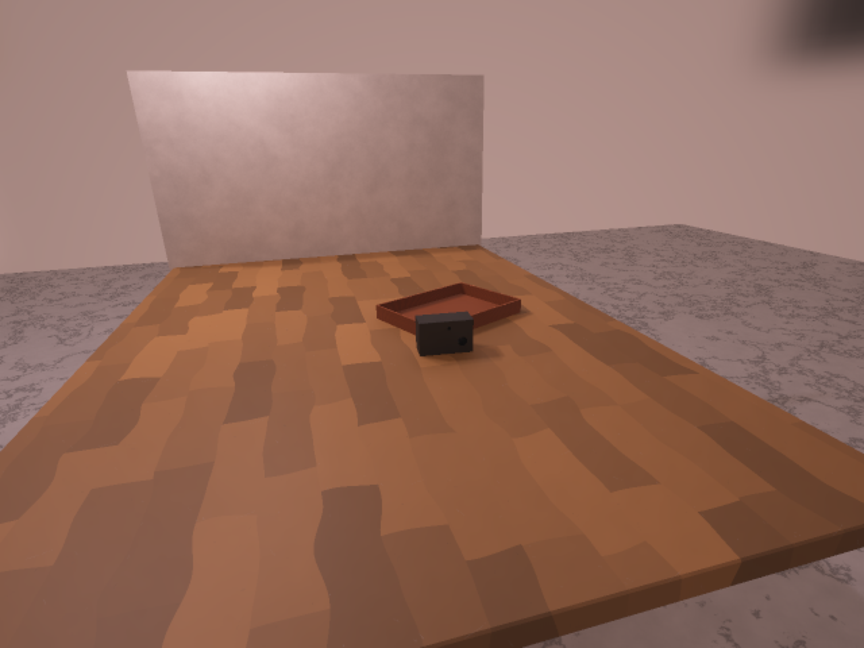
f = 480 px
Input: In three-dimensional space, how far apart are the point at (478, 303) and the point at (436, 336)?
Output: 278 mm
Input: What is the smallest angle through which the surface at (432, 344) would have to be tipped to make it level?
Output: 90°
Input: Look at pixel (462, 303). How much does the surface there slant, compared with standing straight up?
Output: 90°
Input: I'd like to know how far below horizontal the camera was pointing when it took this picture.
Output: 21°
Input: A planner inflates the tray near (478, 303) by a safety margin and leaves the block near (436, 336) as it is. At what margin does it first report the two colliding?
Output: 10 mm
